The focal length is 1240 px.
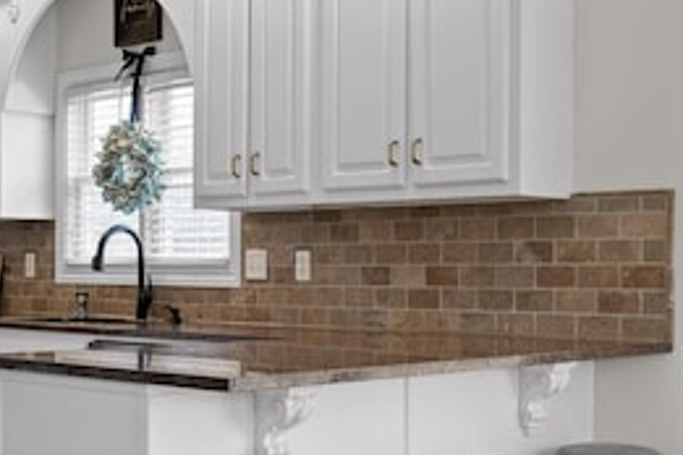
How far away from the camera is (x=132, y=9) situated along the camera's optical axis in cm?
570

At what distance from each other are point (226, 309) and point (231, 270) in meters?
0.17

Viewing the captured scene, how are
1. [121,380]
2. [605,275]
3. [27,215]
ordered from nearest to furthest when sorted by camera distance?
[121,380]
[605,275]
[27,215]

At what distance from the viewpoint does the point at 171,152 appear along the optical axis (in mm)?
5567

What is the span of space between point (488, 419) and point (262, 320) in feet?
5.51

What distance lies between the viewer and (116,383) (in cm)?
276

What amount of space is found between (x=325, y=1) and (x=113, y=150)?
4.43 feet

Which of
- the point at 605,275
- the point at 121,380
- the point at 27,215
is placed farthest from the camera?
the point at 27,215

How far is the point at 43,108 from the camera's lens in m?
6.03

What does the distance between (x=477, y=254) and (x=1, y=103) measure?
270 cm

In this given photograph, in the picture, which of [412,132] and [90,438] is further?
[412,132]

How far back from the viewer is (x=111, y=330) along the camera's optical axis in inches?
194

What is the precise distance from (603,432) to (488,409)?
0.59m

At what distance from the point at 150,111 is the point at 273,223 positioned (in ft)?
3.34

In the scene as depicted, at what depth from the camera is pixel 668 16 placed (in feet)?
12.7

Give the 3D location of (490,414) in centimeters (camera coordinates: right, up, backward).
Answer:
(43, -54, -357)

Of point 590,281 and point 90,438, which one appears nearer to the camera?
point 90,438

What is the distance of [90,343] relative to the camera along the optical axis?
4586 mm

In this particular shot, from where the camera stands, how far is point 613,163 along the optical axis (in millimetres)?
3977

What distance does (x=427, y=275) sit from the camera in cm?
445

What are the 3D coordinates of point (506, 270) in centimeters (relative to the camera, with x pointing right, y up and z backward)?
(56, -15, -422)

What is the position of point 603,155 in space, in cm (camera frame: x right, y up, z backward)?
(83, 23, -400)

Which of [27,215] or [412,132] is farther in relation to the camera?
[27,215]
